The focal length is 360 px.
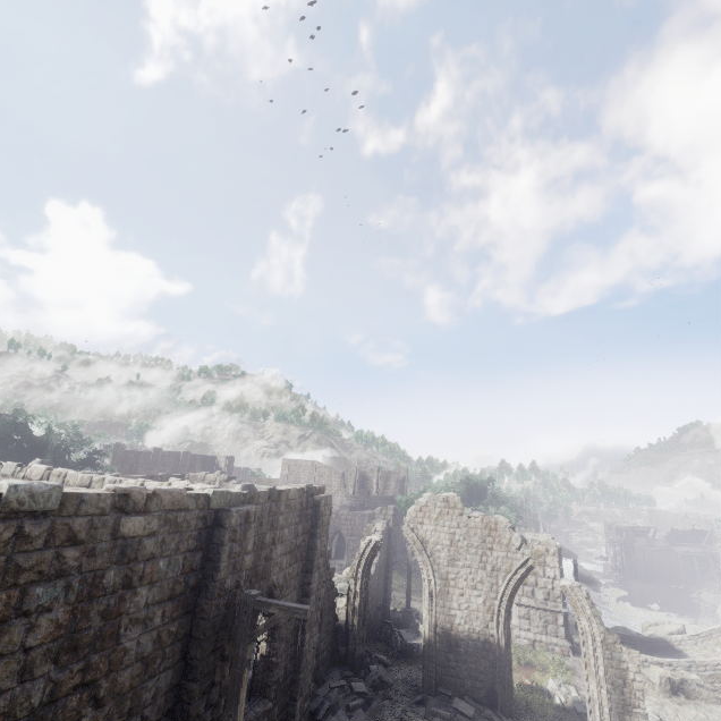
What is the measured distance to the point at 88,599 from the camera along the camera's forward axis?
5610 mm

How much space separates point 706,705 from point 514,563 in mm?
15801

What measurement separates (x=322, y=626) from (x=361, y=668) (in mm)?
3226

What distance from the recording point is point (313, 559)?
503 inches

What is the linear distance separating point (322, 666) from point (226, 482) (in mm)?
9739

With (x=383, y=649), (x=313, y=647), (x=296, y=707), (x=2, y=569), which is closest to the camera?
(x=2, y=569)

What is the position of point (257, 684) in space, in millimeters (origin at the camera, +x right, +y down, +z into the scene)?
(-3001, 9542, 10496)

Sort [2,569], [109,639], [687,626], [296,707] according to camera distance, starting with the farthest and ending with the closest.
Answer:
[687,626] → [296,707] → [109,639] → [2,569]

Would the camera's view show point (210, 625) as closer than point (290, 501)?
Yes

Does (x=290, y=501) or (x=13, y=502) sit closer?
(x=13, y=502)

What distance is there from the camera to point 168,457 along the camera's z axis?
2206 inches

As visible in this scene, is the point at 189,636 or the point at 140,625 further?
the point at 189,636

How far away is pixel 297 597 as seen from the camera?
12.2 metres

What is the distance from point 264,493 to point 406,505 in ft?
131

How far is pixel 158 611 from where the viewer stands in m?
6.86

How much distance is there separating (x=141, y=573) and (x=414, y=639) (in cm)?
1743

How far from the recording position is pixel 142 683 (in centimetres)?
644

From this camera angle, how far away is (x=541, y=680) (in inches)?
681

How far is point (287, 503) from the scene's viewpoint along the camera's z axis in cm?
1157

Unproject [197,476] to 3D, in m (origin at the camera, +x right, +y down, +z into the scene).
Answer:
(-9.13, 6.68, 20.28)

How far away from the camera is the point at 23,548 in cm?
480

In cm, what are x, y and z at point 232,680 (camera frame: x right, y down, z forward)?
(-260, 659, 732)

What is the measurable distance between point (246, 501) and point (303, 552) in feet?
14.8
